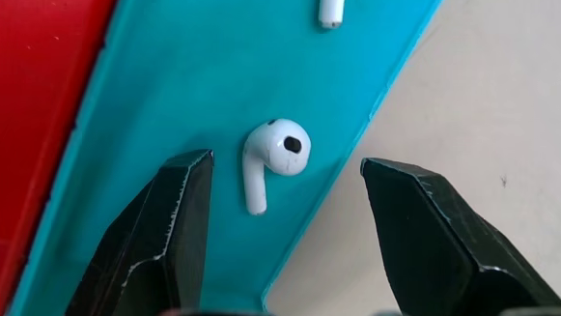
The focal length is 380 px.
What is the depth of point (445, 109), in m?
0.124
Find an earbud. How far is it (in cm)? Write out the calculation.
Pixel: (279, 144)
Edges: (244, 186), (300, 126)
Apparent size = sqrt((300 - 244)^2 + (186 - 126)^2) = 82 px
Real size: about 2.3 cm
Distance from the camera = focal length * real size / apparent size = 380 * 2.3 / 82 = 10.7 cm
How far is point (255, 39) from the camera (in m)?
0.100
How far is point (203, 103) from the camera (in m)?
0.102
